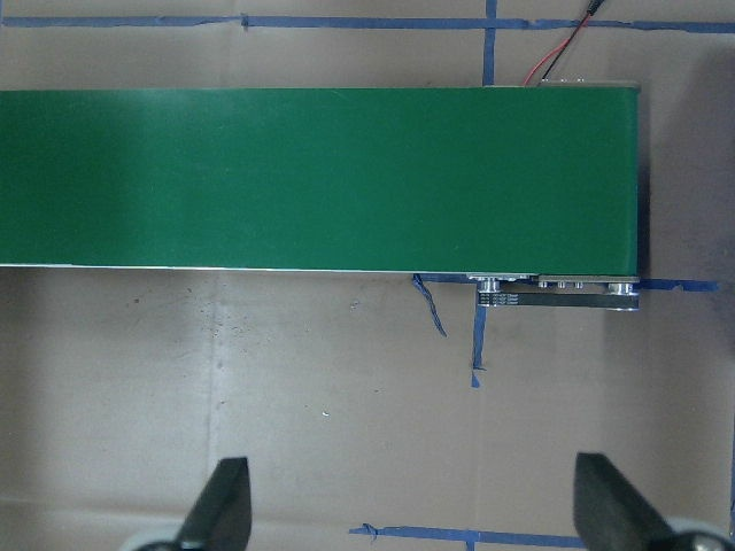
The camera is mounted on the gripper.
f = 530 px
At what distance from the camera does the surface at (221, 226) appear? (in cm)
43.9 cm
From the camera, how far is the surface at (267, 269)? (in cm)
43.5 cm
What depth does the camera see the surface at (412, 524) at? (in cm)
49.7 cm
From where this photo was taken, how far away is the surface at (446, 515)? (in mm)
495 mm
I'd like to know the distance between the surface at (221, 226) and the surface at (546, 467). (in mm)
361 mm
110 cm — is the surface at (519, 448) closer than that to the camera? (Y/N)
Y
